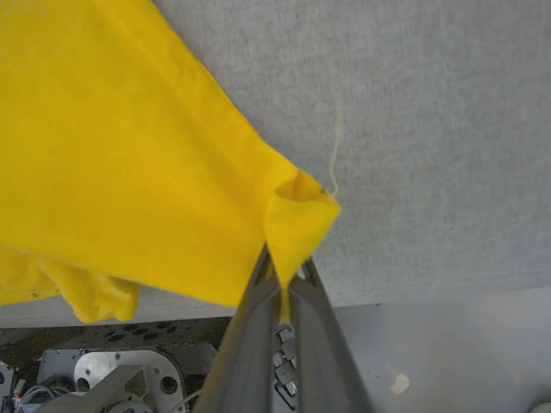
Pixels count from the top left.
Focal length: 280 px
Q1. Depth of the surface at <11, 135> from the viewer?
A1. 14.7cm.

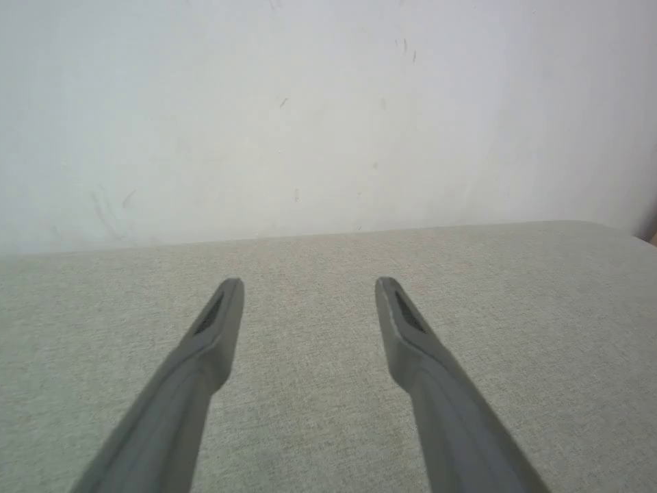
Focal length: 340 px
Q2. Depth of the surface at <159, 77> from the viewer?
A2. 37.8cm.

